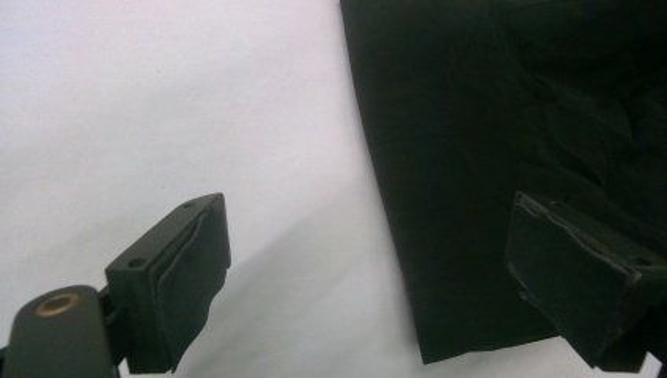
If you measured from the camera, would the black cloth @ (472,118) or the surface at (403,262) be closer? The nearer one is the surface at (403,262).
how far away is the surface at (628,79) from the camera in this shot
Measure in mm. Depth: 208 millimeters.
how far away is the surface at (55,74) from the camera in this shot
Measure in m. The camera is 0.148 meters from the surface at (55,74).
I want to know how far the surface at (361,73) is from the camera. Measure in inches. It's about 7.1 inches away.
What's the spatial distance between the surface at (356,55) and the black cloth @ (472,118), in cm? approx 7.1 centimeters
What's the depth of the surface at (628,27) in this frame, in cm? 20.4 centimeters or so.
